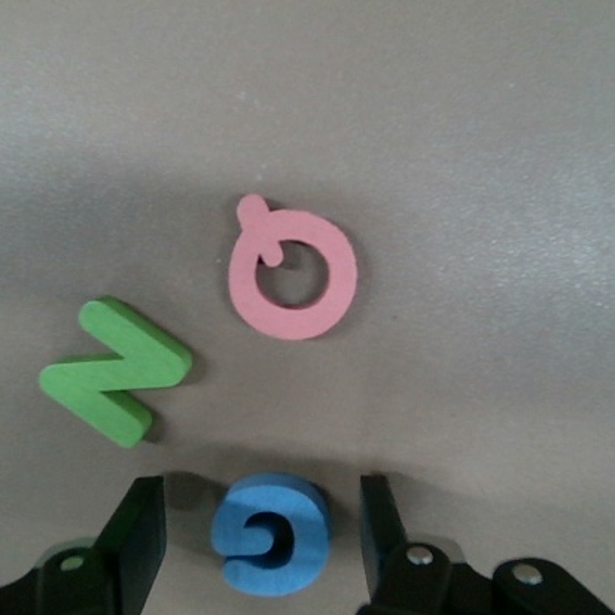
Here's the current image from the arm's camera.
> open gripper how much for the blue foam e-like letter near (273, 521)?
3.1 cm
